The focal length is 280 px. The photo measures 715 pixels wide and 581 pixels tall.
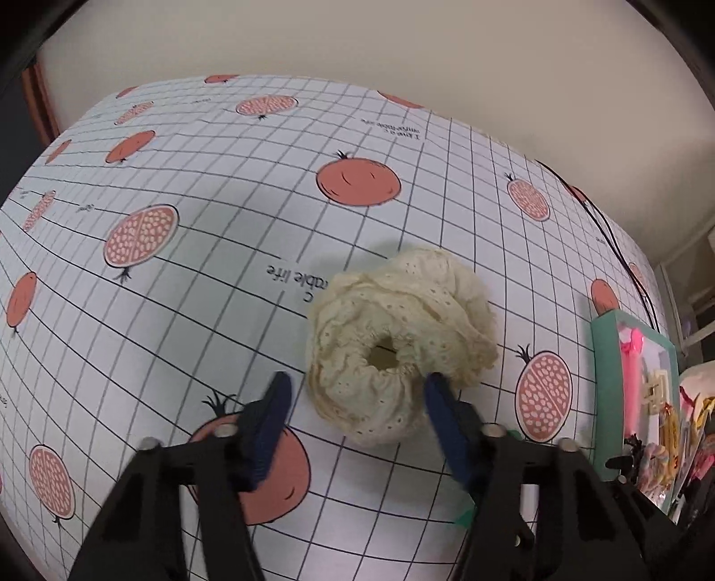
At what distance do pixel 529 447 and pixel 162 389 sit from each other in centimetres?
17.1

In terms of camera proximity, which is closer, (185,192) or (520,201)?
(185,192)

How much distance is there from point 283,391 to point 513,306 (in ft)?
0.552

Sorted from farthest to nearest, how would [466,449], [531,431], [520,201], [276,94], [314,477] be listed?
1. [276,94]
2. [520,201]
3. [531,431]
4. [314,477]
5. [466,449]

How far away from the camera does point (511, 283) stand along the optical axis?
189mm

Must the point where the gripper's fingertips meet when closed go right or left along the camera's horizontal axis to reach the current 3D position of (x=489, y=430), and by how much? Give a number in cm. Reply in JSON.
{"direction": "right", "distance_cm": 4.2}

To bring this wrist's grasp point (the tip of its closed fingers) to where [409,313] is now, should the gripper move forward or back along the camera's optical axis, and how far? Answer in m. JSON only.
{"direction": "back", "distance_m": 0.019}

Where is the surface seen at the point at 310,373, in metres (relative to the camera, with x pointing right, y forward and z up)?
(-0.022, 0.125, -0.031)

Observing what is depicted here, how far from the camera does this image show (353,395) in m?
0.113

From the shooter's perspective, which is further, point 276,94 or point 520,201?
point 276,94

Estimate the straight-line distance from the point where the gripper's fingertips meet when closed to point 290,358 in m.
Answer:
0.037

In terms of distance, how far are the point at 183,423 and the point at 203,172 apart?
0.196 metres

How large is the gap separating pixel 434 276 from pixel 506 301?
83 mm

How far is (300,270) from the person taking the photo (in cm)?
16.4

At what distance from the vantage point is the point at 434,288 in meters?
0.116

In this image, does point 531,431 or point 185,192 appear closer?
point 531,431

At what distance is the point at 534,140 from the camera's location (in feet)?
0.999

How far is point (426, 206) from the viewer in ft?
0.674

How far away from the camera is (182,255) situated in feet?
0.509

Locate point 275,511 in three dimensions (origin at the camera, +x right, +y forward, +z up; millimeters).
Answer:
(-41, 106, -103)

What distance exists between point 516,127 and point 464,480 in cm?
45.7

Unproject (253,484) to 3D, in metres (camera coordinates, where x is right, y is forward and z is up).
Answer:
(-0.029, 0.063, -0.050)

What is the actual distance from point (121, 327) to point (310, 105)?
0.971ft

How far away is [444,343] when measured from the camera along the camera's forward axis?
107mm

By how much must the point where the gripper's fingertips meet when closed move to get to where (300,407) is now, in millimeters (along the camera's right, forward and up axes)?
(-28, 1, -16)

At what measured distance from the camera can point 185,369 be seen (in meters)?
0.128

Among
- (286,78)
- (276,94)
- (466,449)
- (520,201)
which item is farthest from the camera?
(286,78)
